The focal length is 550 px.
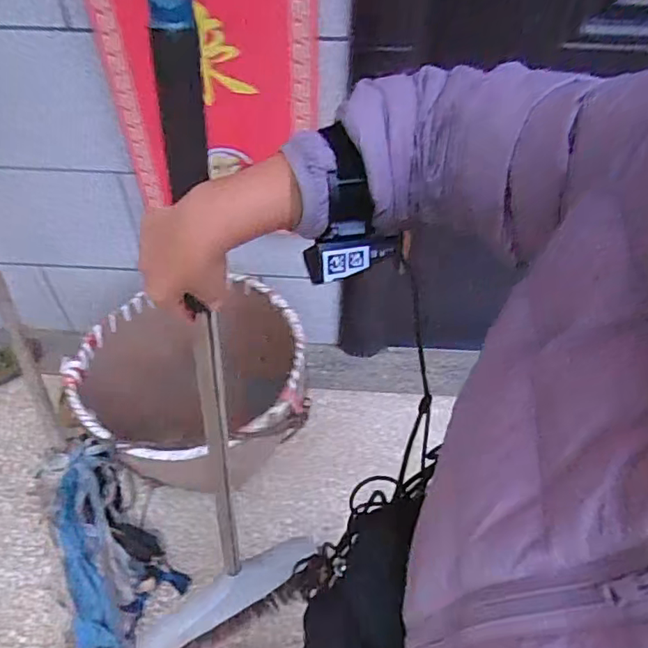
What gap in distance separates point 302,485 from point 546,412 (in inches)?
46.45

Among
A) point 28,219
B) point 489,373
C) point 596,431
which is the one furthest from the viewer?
point 28,219

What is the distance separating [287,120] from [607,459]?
1.134 metres

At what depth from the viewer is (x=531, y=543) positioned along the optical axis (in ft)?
0.705

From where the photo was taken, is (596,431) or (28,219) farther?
(28,219)

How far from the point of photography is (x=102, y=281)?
1484mm

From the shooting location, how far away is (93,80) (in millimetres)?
1078

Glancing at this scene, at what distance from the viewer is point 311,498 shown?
4.327 ft

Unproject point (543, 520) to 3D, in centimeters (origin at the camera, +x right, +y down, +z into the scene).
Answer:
(8.5, 7.6, 21.2)

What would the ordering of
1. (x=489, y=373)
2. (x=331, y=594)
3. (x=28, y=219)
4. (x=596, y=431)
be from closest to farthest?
(x=596, y=431) < (x=489, y=373) < (x=331, y=594) < (x=28, y=219)

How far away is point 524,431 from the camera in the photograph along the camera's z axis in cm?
23.8

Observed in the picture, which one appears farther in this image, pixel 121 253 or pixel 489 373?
pixel 121 253

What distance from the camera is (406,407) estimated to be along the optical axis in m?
1.485

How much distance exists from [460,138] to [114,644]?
1212 mm

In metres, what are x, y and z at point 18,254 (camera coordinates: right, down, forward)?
(-0.781, -0.177, 1.397)

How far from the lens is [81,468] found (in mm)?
1304

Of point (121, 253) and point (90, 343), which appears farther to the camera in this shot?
point (121, 253)

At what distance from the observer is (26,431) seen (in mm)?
1402

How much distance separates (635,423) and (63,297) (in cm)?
158.5

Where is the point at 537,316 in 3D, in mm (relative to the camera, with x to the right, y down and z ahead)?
(99, -3, 254)

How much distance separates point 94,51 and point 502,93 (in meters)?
0.956

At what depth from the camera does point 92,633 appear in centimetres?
113.1

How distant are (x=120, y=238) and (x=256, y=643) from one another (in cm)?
96.9
